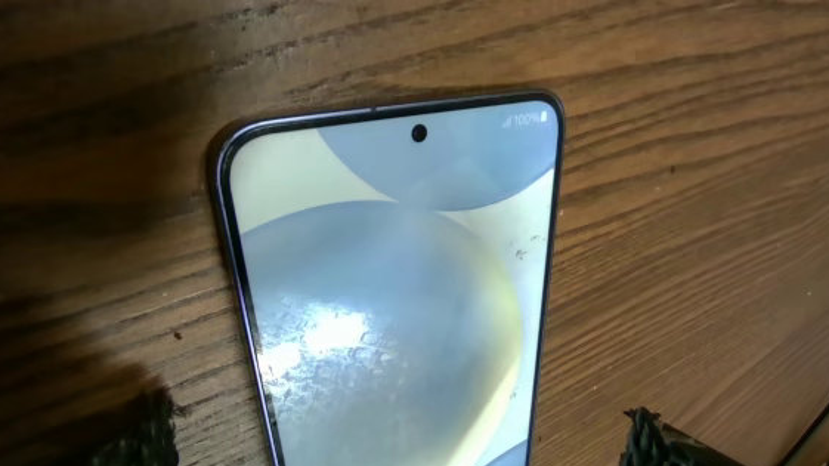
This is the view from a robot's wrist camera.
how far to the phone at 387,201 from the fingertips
About 2 inches.
